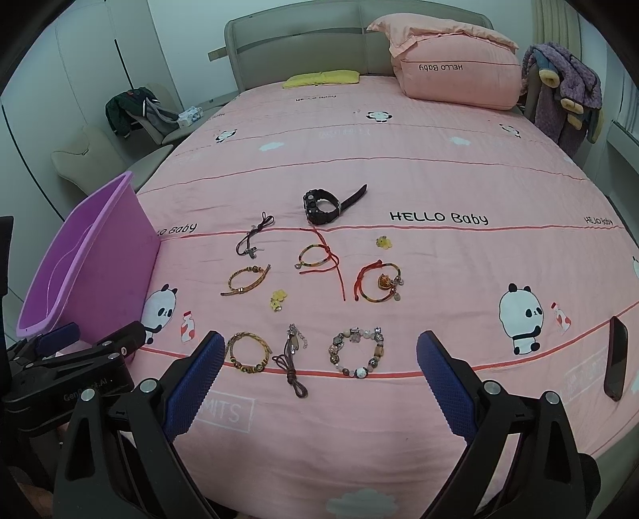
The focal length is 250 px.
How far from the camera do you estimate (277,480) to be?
7.86 inches

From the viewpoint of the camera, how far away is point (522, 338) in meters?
0.25

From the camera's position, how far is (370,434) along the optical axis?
220mm

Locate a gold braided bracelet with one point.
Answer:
[246, 280]

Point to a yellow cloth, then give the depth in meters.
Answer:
(322, 78), 1.149 meters

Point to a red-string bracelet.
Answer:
(320,258)

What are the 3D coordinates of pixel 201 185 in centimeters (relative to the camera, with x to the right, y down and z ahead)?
(-33.0, -24.2, 59.0)

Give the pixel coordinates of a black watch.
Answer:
(322, 205)

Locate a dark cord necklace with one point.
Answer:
(257, 227)

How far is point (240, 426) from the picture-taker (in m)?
0.24

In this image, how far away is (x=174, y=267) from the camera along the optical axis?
415mm

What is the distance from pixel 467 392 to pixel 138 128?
1.89 m

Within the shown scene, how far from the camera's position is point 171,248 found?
450 millimetres

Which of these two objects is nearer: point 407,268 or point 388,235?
point 407,268

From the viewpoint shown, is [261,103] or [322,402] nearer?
[322,402]

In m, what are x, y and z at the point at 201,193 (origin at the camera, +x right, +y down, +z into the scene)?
(-0.310, -0.206, 0.561)

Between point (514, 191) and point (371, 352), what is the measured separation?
0.52 meters

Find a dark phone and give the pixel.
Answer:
(615,363)

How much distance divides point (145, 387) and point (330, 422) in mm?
225

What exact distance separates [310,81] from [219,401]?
1602 millimetres

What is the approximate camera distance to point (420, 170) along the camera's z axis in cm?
49.5

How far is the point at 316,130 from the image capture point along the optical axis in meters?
0.70

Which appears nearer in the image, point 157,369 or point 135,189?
point 157,369
